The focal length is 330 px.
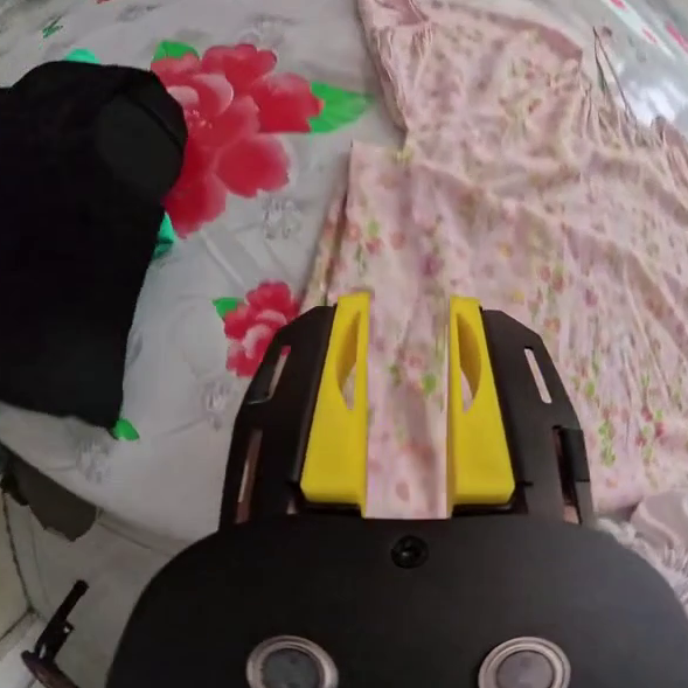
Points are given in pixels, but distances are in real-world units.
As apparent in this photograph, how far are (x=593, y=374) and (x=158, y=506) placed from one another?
0.40m

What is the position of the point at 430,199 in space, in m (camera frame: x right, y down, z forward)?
(0.071, -0.123, 0.254)

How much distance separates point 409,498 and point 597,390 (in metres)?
0.21

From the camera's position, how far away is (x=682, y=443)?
270mm

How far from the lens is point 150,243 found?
0.608ft

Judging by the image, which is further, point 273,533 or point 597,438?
point 597,438

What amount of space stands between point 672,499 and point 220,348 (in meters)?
0.55

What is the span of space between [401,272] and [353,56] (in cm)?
23.9

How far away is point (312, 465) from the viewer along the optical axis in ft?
0.24

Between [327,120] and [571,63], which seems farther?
[571,63]

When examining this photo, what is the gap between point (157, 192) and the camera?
0.18 metres

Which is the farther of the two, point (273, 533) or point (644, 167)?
point (644, 167)

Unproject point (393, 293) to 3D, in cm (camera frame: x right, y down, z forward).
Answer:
(3.7, -3.8, 24.5)

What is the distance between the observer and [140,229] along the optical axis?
176 millimetres

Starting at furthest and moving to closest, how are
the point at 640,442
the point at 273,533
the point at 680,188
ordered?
the point at 680,188 → the point at 640,442 → the point at 273,533

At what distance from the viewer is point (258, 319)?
0.766 feet

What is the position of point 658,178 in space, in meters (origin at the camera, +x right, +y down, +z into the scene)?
(0.476, -0.246, 0.303)

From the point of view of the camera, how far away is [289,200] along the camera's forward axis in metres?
0.24

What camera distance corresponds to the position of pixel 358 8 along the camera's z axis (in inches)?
10.25

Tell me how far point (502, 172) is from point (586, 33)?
1.733ft

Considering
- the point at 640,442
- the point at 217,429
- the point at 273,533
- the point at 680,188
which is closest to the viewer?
the point at 273,533

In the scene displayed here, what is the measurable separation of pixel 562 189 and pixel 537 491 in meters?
0.35

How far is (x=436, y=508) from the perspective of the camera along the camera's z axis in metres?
0.23
